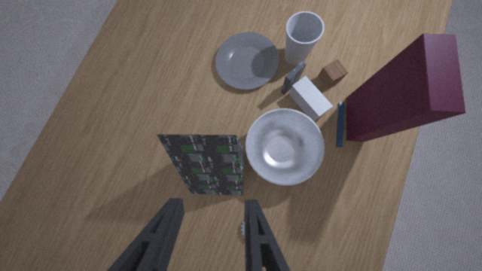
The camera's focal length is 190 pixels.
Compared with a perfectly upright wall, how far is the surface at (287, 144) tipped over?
approx. 90°
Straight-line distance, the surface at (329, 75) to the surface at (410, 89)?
approx. 183 mm
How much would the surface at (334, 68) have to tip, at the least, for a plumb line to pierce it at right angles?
approx. 0°
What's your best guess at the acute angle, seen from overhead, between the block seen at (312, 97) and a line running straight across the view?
approx. 54°
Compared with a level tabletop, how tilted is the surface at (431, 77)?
approx. 1°
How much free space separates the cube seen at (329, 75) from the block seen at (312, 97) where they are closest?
approx. 42 mm
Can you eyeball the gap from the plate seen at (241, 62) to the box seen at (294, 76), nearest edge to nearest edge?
approx. 37 mm
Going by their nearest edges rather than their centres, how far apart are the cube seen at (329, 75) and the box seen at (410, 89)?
approx. 41 mm
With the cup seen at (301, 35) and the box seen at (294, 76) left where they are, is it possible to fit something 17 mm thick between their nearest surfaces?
yes
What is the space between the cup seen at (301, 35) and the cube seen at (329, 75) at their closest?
approx. 44 mm
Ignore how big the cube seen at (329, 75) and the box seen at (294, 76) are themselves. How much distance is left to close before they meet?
approx. 48 mm
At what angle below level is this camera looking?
approx. 78°
